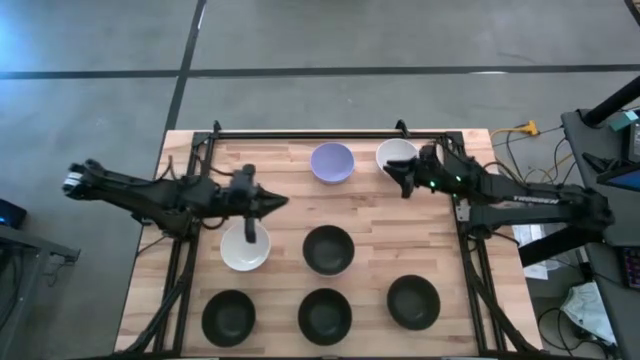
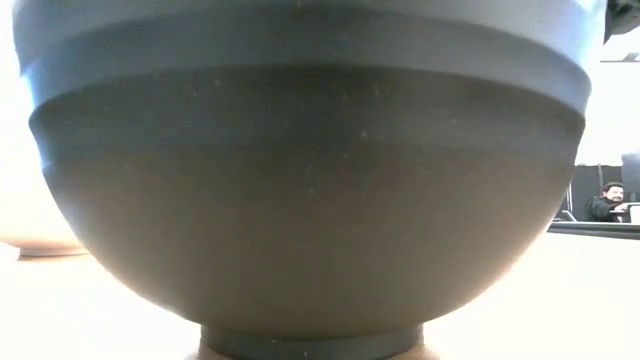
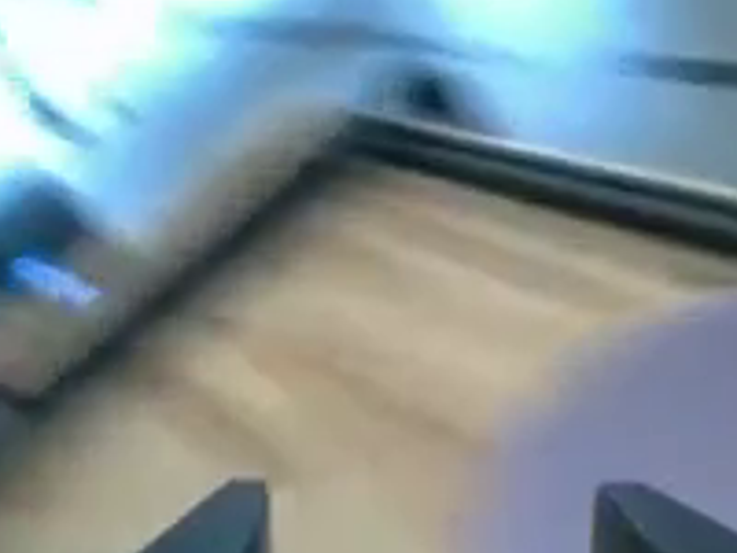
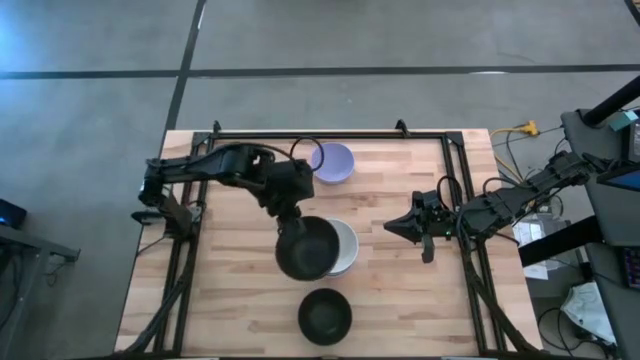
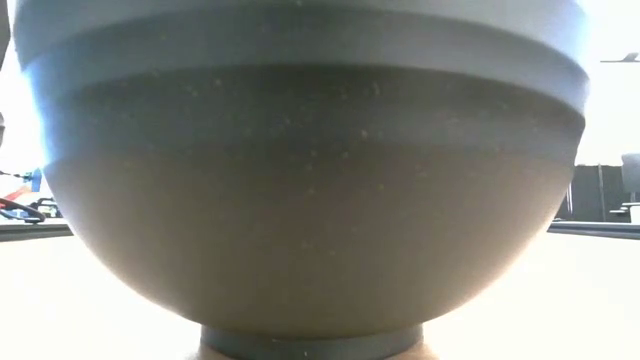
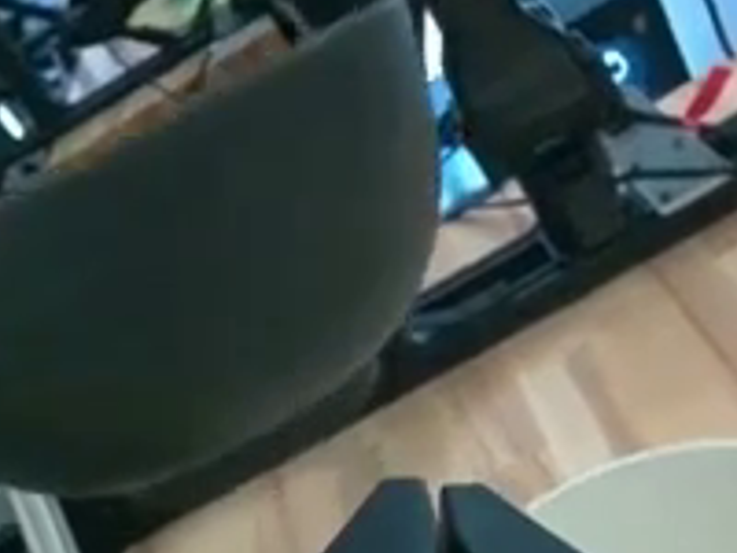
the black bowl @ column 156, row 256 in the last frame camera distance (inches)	7.7
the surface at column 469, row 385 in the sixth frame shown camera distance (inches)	28.1
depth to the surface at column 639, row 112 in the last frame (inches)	30.3
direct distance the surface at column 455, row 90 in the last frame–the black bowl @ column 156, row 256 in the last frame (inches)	18.5
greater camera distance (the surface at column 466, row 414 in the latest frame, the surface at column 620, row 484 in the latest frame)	surface at column 466, row 414 in the latest frame
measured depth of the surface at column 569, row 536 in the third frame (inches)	15.0
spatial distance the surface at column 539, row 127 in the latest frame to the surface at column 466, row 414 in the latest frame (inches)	6.6
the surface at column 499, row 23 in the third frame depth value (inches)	128.9
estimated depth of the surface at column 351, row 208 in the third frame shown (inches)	29.6
